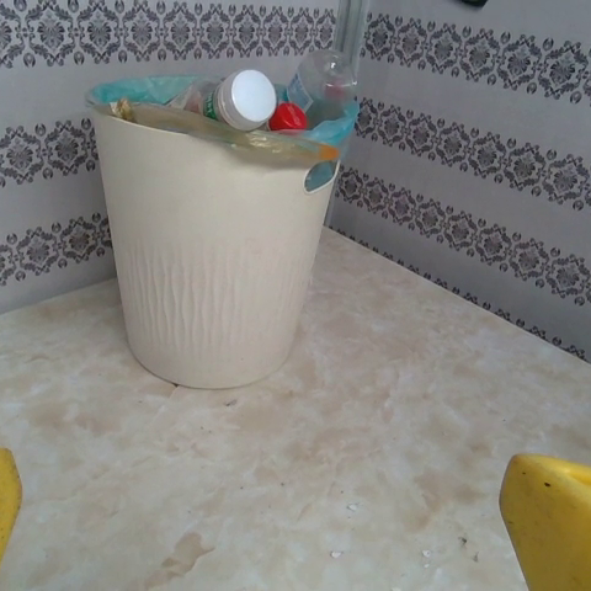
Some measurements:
Operator check: the bottle near 241,101 left or right of TCP?
A. left B. right
Answer: A
Give the up/down error between the gripper's forward axis and the bottle near 241,101, measured in the wrist camera view.
A. down 1.9 inches B. up 1.9 inches
Answer: B
does the cream-white round plastic bin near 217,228 fall within 30 inches of gripper tips
A. No B. Yes
Answer: B
